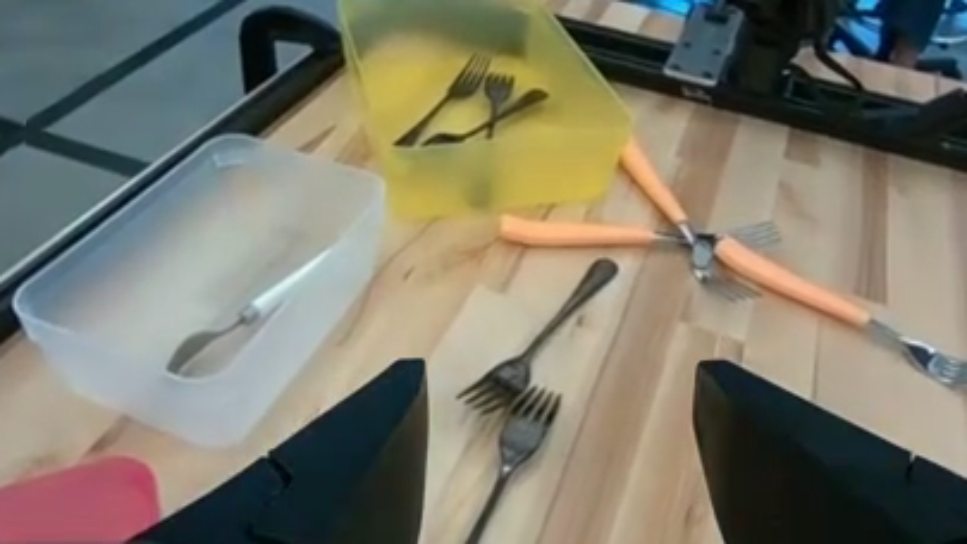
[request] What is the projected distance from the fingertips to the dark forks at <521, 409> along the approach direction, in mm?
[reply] About 283 millimeters.
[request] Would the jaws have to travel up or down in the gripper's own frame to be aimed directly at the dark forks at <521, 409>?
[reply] Down.
